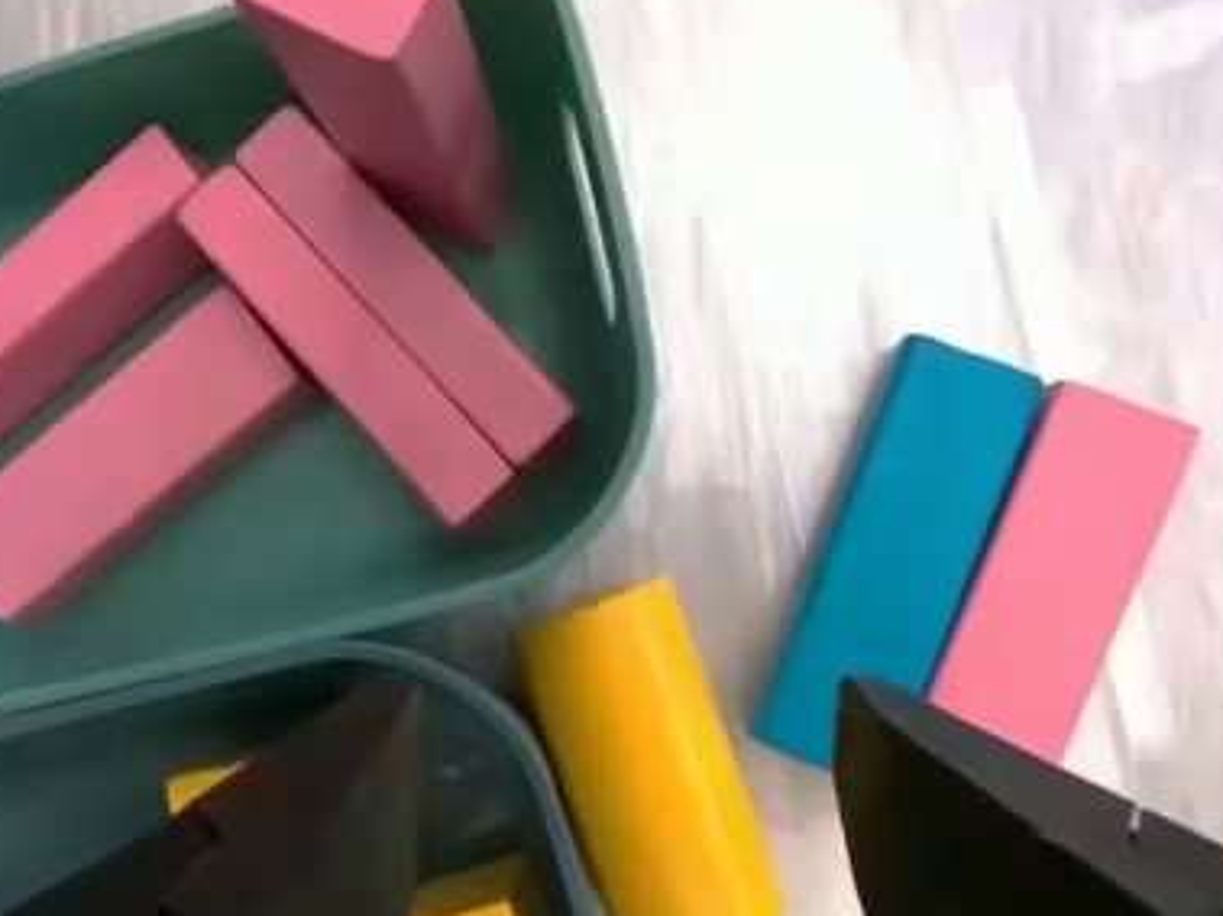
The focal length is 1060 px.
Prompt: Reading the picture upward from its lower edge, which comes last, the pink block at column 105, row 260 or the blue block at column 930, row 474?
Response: the pink block

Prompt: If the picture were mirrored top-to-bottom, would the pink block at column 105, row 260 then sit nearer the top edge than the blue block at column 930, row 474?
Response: no

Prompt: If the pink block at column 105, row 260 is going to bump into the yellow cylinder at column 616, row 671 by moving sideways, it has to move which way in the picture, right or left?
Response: right

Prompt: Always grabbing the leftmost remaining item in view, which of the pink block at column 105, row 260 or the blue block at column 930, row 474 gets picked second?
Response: the blue block

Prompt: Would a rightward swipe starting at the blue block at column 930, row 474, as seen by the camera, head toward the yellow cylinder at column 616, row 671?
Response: no

